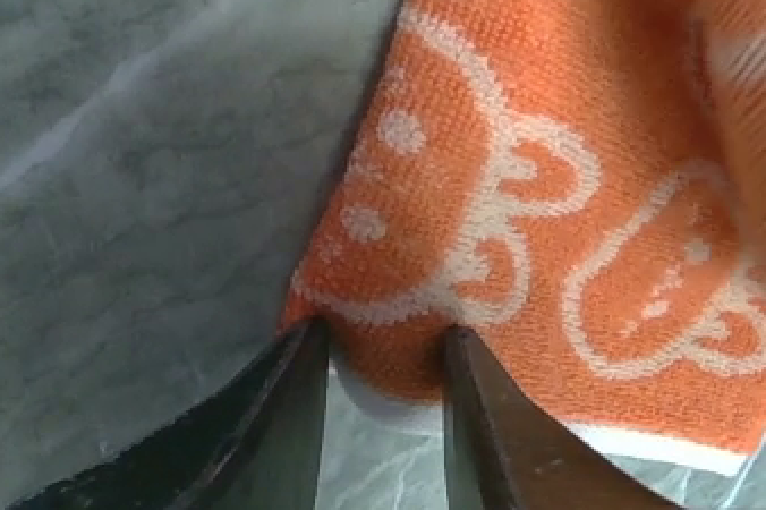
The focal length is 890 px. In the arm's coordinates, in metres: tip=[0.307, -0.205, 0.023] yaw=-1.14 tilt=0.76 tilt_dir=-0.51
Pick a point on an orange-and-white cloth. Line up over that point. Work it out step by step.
Orange-and-white cloth: at (726, 7)
Where the gripper would land: (383, 344)
Gap right in the image: about 0.030 m
Gap up in the image: about 0.059 m
Image right, in the arm's axes = (cos(yaw), sin(yaw)) = (cos(-1.14), sin(-1.14)) = (0.418, -0.909)
Image up, in the arm's axes = (-sin(yaw), cos(yaw)) = (0.909, 0.418)
Move = gap right * image right + gap up * image up = 0.030 * (0.418, -0.909) + 0.059 * (0.909, 0.418) = (0.066, -0.003) m
Target = tip + move = (0.307, -0.205) + (0.066, -0.003) = (0.373, -0.208) m
Distance to move = sqrt(0.066^2 + (-0.003)^2) = 0.066 m
Already lined up (within 0.02 m)? 0.066 >= 0.02, so no
